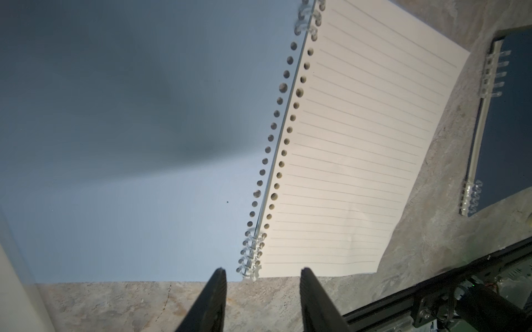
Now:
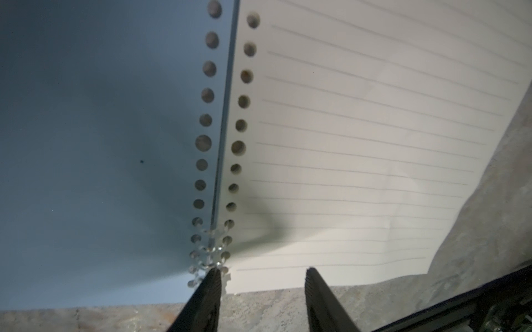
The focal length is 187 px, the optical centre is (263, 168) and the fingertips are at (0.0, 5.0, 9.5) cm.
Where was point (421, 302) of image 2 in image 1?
[375, 295]
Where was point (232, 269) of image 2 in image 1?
[262, 262]
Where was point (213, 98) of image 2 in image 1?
[264, 173]
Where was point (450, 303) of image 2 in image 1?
[395, 296]
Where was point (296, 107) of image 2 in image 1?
[303, 177]
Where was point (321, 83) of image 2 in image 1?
[315, 166]
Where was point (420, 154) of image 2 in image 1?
[366, 199]
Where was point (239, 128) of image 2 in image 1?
[275, 187]
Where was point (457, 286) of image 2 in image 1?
[399, 284]
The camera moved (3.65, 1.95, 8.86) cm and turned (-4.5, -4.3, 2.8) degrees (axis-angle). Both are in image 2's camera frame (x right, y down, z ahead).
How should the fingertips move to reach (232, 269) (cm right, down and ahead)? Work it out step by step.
Same point in image 1: (262, 262)
Lens distortion: small
Without the rotation = (262, 262) rotated by (4.5, 4.3, -2.8) degrees = (280, 244)
Shift in x = 280 − 232 = 48 px
Pixels from centre = 280 − 263 = 17 px
Depth = (focal length × move right − pixels from centre × move ahead) / shift = (187 × 3.65 − 17 × 8.86) / 48 = (682.55 − 150.62) / 48 = 531.93 / 48 = 11.1 cm
Right of the camera ≈ -1.8 cm
Down from the camera ≈ 5.6 cm
Offset = (right, down, depth) − fingertips = (-1.8, 5.6, 11.1) − (0.0, 5.0, 9.5) = (-1.8, 0.6, 1.6) cm
Between the fingers? maybe
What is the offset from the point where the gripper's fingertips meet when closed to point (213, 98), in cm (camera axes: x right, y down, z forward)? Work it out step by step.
Same point in image 1: (264, 173)
Lens distortion: small
Without the rotation = (264, 173) rotated by (4.5, 4.3, -2.8) degrees = (278, 158)
Shift in x = 278 − 213 = 65 px
Pixels from centre = 278 − 263 = 15 px
Depth = (focal length × move right − pixels from centre × move ahead) / shift = (187 × 3.65 − 15 × 8.86) / 65 = (682.55 − 132.9) / 65 = 549.65 / 65 = 8.5 cm
Right of the camera ≈ -2.2 cm
Down from the camera ≈ -3.0 cm
Offset = (right, down, depth) − fingertips = (-2.2, -3.0, 8.5) − (0.0, 5.0, 9.5) = (-2.2, -8.0, -1.0) cm
Between the fingers? no
